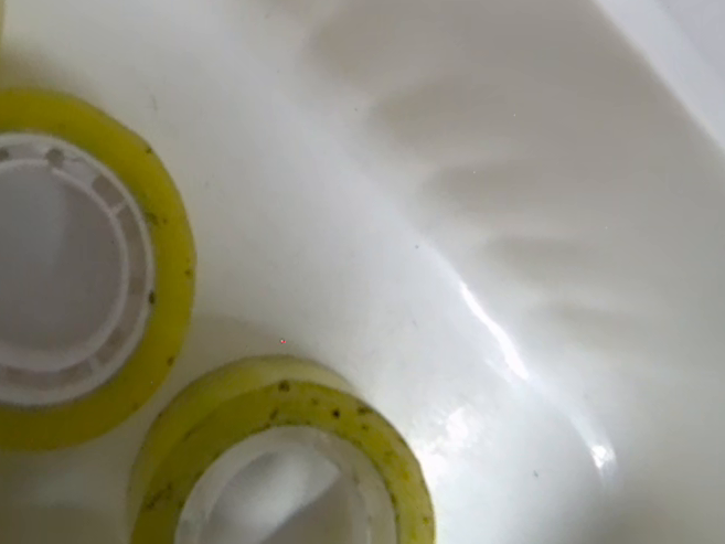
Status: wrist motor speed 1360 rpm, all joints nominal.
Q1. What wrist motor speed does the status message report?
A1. The status message reports a wrist motor speed of 1360 rpm.

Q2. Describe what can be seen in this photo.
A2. Two rolls of yellowish tape with pale cores sit on a glossy white surface that looks like a tray or basin. Dark specks dot the tape, and a row of soft ridges runs along the sloping side. Bright reflections show on the right.

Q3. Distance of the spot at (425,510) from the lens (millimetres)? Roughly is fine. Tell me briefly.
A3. 126 mm, roughly.

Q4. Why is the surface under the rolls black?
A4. It isn't black; it's white.

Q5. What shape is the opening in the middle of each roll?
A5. Round

